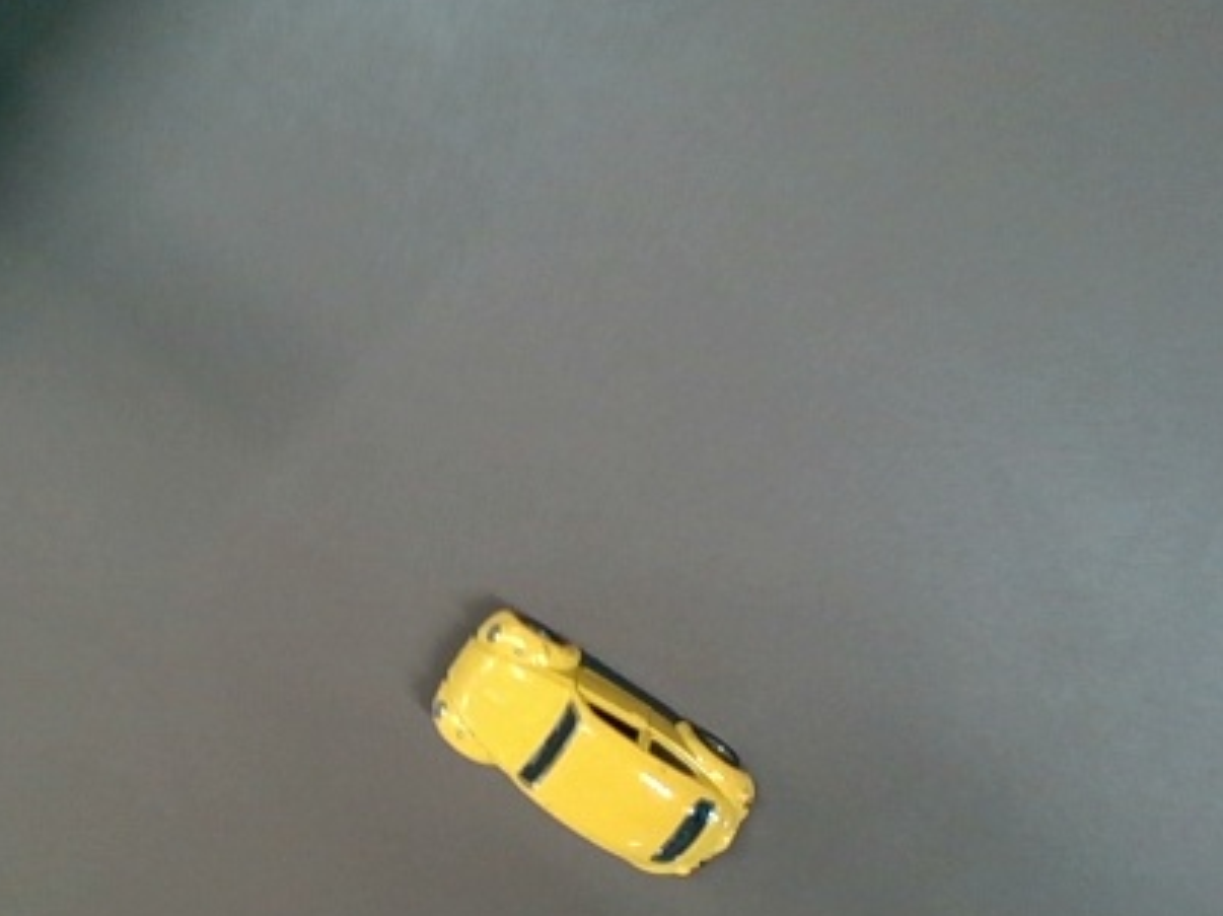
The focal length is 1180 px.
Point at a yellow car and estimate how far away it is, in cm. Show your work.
Location: (609, 759)
Endpoints: (454, 659), (731, 841)
Size in the image = sqrt((731 - 454)**2 + (841 - 659)**2) = 331 px
True size ~ 10.7 cm
Depth = focal length * true size / size in the image = 1180 * 10.7 / 331 = 38.1 cm
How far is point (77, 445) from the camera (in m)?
0.393
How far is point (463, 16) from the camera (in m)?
0.348
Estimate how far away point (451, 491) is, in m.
0.383
